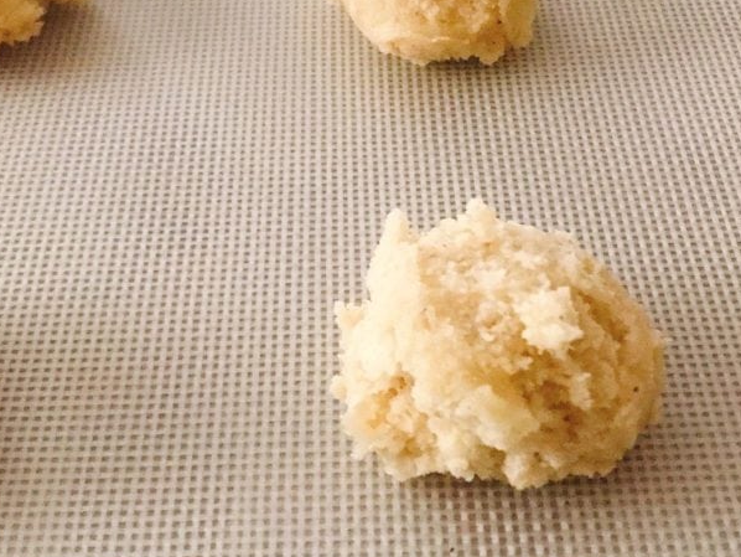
<question>How far off is the cookie dough ball at (x=495, y=356) from whoever took this picture? In meters, please. Answer in JSON.</question>
<answer>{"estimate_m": 0.238}</answer>
<question>Quick sanity check: the spot at (x=363, y=127) more than 0.6 m out from the camera? Answer in JSON.</question>
<answer>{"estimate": false}</answer>
<question>In this picture, how far from the camera is the spot at (x=389, y=449)? In meters, please. Answer in JSON.</question>
<answer>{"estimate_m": 0.245}</answer>
<question>What's the depth to the spot at (x=446, y=365)? In meters, please. Answer in JSON.</question>
<answer>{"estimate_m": 0.237}</answer>
<question>does the camera sit more than 0.5 m from the spot at (x=222, y=354)
Answer in JSON.</question>
<answer>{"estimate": false}</answer>
<question>Roughly how far is the spot at (x=446, y=365) from the cookie dough ball at (x=495, y=356) in the actual scene? In meters, please. Answer in JSON.</question>
<answer>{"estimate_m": 0.007}</answer>
